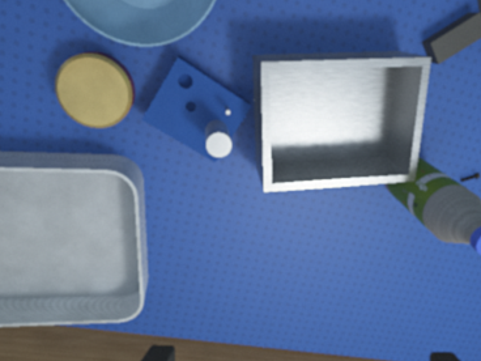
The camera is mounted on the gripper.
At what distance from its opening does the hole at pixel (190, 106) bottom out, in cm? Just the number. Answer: 0.8
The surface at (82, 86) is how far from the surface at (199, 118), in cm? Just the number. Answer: 13.5
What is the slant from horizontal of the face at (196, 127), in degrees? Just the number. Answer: 0
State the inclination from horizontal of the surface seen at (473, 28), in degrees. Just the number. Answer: 0
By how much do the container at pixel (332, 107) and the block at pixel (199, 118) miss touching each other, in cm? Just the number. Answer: 0.6
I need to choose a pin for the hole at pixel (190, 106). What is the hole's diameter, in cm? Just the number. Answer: 1.2
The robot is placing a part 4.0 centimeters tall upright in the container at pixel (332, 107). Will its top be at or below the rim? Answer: yes
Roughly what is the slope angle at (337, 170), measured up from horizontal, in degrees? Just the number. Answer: 90
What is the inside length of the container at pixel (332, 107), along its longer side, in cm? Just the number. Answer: 17.8
